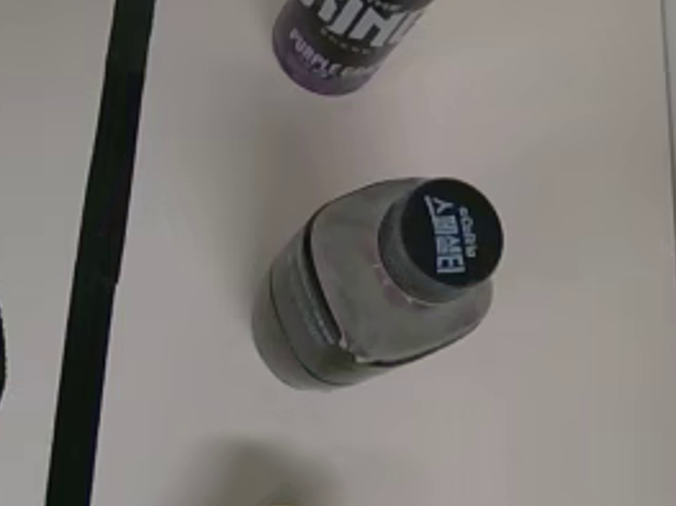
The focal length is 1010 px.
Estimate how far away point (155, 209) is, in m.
0.471
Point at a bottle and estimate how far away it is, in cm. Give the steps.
Location: (381, 283)
Edges: (344, 195), (408, 360)
Size in pixels = √((408 − 344)² + (360 − 195)²) = 177 px
Physical size ≈ 6.5 cm
Distance = focal length × physical size ÷ size in pixels = 1010 × 6.5 ÷ 177 = 37.1 cm
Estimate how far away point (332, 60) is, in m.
0.486
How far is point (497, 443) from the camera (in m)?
0.500
